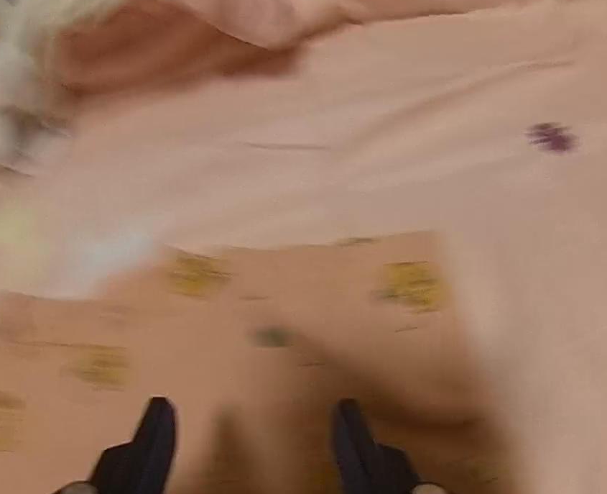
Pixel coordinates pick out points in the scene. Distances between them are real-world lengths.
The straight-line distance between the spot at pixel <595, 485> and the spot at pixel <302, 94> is 23.3 centimeters.
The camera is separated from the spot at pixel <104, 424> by 15.2 centimeters.
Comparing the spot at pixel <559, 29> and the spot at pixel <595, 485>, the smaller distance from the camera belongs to the spot at pixel <595, 485>.
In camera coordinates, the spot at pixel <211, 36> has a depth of 24.2 centimeters.
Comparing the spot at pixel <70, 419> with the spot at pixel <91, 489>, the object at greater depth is the spot at pixel <70, 419>.
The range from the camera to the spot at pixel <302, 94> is 24.5 centimeters.
